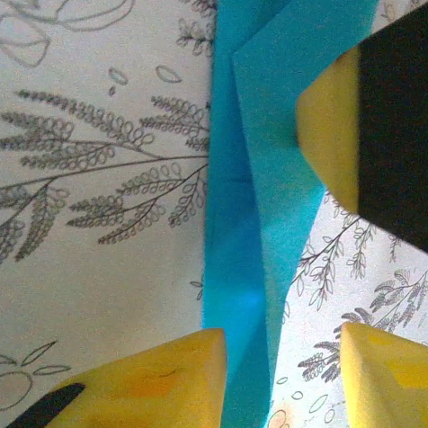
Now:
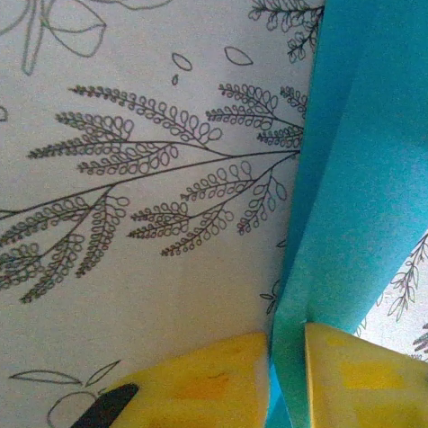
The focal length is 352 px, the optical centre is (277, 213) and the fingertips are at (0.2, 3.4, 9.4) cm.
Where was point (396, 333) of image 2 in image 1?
[318, 321]
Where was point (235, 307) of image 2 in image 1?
[167, 294]
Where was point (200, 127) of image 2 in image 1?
[135, 132]
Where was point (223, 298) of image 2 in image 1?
[156, 286]
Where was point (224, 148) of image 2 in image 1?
[156, 151]
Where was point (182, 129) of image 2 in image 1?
[118, 133]
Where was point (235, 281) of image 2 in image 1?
[166, 269]
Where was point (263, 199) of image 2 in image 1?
[192, 196]
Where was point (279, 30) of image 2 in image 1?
[203, 55]
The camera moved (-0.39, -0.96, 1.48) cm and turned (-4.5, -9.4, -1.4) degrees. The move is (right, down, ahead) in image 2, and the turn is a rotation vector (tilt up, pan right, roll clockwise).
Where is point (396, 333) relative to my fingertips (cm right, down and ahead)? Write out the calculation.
Match in image 1: (318, 321)
Lens distortion: small
Corrected for the turn = (318, 321) rotated by (4.5, 9.4, 1.4) degrees = (374, 296)
Disparity in y = 296 − 333 = -37 px
Pixels from centre = 296 − 213 = 83 px
Depth = (focal length × move down − pixels from centre × move ahead) ÷ disparity = (352 × (-0.96) − 83 × 1.48) ÷ (-37) = (-337.92 − 122.84) ÷ (-37) = -460.76 ÷ (-37) = 12.5 cm
Right of the camera = (x − centre x) × depth ÷ focal length = (396 − 277) × 12.5 ÷ 352 = 4.2 cm
Down from the camera = (y − centre y) × depth ÷ focal length = (333 − 213) × 12.5 ÷ 352 = 4.3 cm
From the fingertips = (right, down, depth) − fingertips = (4.2, 4.3, 12.5) − (0.2, 3.4, 9.4) = (4.0, 0.9, 3.1) cm
Would closing now pinch that exact spot? no
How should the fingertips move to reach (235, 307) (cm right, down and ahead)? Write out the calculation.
Match in image 1: (167, 294)
Lens distortion: small
Corrected for the turn = (167, 294) rotated by (4.5, 9.4, 1.4) degrees = (227, 261)
Disparity in y = 261 − 307 = -46 px
Pixels from centre = 261 − 213 = 48 px
Depth = (focal length × move down − pixels from centre × move ahead) ÷ disparity = (352 × (-0.96) − 48 × 1.48) ÷ (-46) = (-337.92 − 71.04) ÷ (-46) = -408.96 ÷ (-46) = 8.9 cm
Right of the camera = (x − centre x) × depth ÷ focal length = (235 − 277) × 8.9 ÷ 352 = -1.1 cm
Down from the camera = (y − centre y) × depth ÷ focal length = (307 − 213) × 8.9 ÷ 352 = 2.4 cm
From the fingertips = (right, down, depth) − fingertips = (-1.1, 2.4, 8.9) − (0.2, 3.4, 9.4) = (-1.3, -1.0, -0.5) cm
Would closing now pinch that exact spot? maybe
